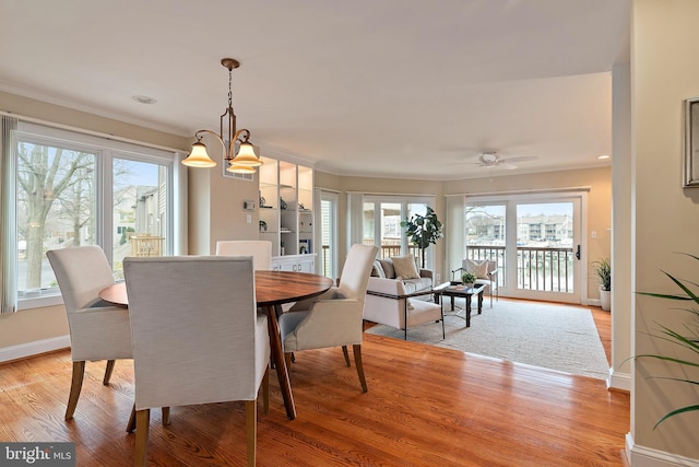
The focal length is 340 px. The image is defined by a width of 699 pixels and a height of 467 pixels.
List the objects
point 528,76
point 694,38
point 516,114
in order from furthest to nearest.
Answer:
point 516,114 → point 528,76 → point 694,38

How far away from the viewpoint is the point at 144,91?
298 cm

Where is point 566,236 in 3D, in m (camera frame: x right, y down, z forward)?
(3.95, 0.06, 6.27)

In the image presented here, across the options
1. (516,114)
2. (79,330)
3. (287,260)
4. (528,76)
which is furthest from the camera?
(287,260)

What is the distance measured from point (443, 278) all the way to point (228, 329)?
21.6ft

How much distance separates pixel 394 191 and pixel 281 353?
5.64m

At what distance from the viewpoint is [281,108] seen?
3.40 m

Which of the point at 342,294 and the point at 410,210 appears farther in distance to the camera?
the point at 410,210

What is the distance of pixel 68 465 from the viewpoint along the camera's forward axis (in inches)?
65.6

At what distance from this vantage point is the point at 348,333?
238cm

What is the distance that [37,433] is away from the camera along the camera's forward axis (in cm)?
189

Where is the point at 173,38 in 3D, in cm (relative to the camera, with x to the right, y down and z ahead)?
(-110, -121, 214)

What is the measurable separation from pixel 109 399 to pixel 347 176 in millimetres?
5569

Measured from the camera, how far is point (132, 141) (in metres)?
3.70

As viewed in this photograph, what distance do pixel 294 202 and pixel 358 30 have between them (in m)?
3.41

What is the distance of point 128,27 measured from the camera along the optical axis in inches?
80.3

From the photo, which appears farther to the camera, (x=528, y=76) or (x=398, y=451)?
(x=528, y=76)

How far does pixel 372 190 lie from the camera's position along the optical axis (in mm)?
7254

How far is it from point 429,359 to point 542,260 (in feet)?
14.9

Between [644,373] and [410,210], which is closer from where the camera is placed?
[644,373]

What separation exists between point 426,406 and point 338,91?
253 centimetres

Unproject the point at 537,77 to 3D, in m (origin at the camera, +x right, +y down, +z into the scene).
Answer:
(1.46, -1.21, 2.66)

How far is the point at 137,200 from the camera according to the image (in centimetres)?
387
